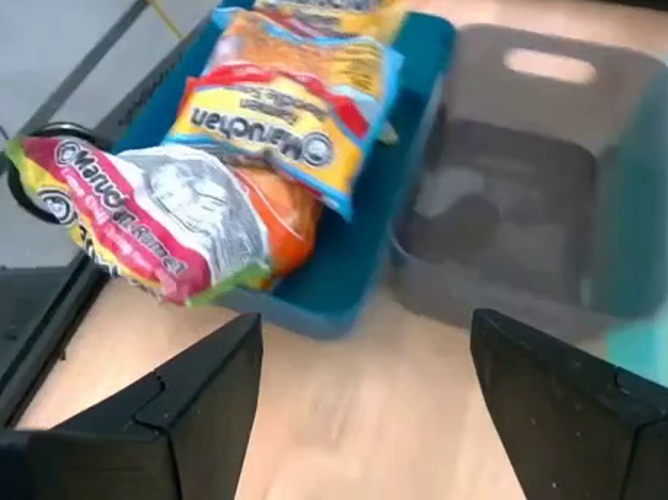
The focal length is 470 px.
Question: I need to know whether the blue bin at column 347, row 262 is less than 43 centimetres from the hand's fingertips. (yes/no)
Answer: Yes

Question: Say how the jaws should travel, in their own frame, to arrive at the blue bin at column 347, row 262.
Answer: Right: 0.8 centimetres, down: 6.8 centimetres, forward: 20.4 centimetres

